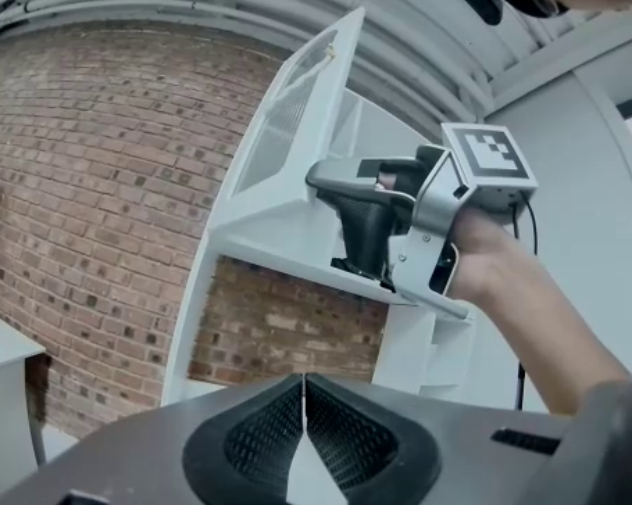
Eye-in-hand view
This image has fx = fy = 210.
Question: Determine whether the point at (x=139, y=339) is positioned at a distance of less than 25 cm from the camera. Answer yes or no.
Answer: no

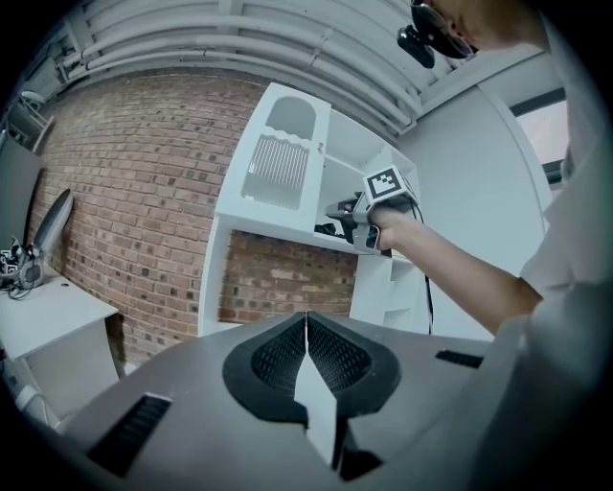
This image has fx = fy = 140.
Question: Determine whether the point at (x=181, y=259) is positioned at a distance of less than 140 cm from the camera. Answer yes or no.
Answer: yes

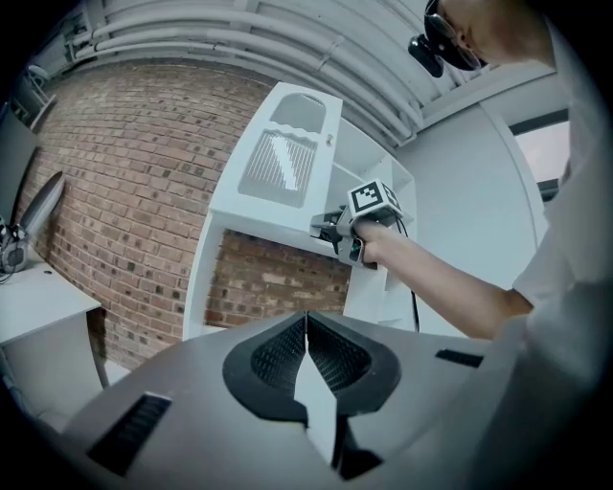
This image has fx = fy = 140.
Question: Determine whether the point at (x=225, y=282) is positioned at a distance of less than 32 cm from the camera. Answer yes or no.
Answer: no

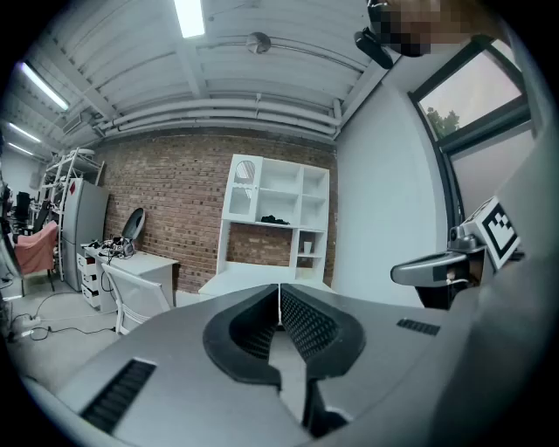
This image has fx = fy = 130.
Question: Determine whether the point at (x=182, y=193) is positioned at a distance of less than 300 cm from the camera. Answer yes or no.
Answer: yes

